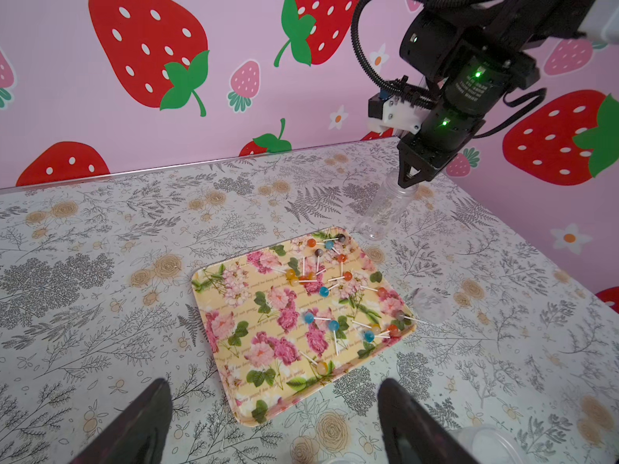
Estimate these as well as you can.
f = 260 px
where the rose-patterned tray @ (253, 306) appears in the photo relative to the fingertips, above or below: Above.
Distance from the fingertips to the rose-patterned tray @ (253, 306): 0.29 metres.
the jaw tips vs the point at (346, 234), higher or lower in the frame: Lower.
